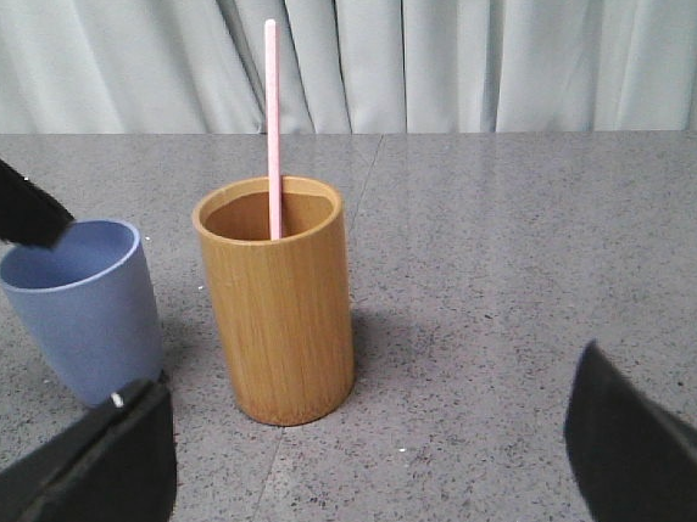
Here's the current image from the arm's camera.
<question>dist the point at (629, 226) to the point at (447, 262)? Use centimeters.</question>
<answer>17</answer>
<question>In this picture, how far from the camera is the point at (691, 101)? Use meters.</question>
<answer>0.67</answer>
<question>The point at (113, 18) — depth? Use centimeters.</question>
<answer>72</answer>
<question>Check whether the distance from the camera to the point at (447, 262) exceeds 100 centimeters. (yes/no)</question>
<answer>No</answer>
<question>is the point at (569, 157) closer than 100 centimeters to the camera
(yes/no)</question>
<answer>Yes</answer>
